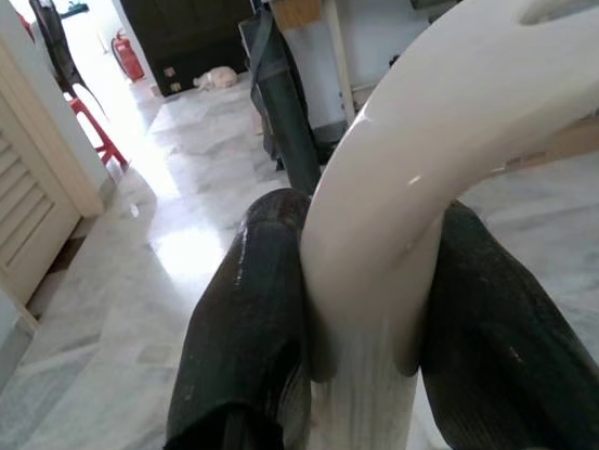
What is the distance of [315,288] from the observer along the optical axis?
2.59 inches

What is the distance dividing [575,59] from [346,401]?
0.230ft

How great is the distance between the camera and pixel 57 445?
1031mm

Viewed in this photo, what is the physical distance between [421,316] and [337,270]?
0.057ft

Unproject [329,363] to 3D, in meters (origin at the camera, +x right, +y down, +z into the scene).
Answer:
(0.005, 0.023, 0.074)

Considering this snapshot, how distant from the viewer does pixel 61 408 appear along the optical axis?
1117mm

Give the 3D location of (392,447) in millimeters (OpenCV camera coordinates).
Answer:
(20, 48, 96)

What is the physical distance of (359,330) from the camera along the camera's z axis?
6.7 cm

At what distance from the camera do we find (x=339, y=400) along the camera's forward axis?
8.0cm

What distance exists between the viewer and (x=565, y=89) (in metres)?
0.070

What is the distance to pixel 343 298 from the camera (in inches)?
2.49

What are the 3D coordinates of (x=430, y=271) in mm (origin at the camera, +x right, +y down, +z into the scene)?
(20, 7, 65)

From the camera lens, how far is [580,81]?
2.72 inches

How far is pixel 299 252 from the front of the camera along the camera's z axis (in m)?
0.071

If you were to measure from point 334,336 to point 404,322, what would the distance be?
0.011m
